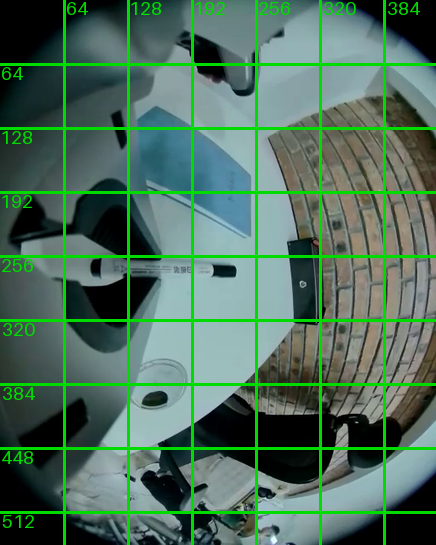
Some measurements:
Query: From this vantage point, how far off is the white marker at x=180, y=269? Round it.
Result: around 13 cm
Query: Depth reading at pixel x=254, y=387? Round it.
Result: around 66 cm
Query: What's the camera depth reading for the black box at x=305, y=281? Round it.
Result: around 31 cm
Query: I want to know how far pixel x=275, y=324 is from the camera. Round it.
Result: around 26 cm
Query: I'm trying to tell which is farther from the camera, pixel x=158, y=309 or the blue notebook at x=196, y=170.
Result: the blue notebook at x=196, y=170
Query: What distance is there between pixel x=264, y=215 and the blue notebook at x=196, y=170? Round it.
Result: around 17 cm
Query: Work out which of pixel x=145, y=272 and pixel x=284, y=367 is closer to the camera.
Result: pixel x=145, y=272
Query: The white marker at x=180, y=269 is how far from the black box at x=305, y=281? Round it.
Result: around 33 cm
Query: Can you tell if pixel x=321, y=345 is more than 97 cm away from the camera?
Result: no
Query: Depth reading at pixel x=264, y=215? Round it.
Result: around 26 cm
